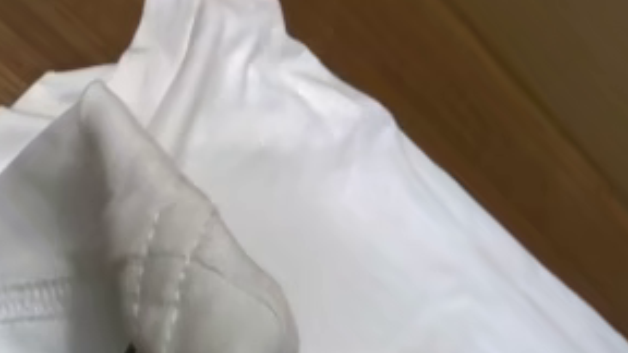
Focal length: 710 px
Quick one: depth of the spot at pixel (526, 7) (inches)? 18 in
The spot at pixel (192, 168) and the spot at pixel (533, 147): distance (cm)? 28 cm
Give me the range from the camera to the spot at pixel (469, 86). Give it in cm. 48 cm
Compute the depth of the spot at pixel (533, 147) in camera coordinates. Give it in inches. 20 in
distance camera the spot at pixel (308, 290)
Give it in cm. 33 cm
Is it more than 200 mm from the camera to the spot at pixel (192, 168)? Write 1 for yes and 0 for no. 1
